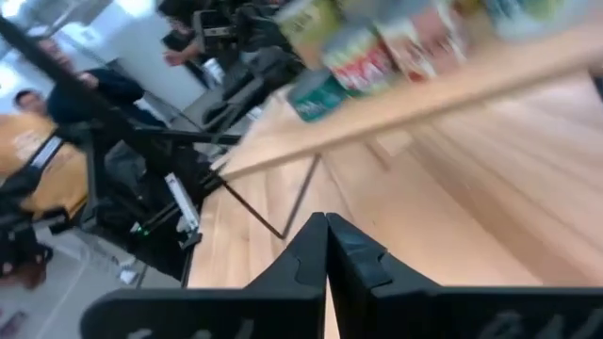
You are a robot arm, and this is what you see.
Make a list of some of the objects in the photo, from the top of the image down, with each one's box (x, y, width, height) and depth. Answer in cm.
wooden shelf board: [221, 11, 382, 169], 22.2 cm
red and white can: [323, 21, 73, 75], 28.1 cm
black metal bracket: [203, 155, 116, 85], 79.6 cm

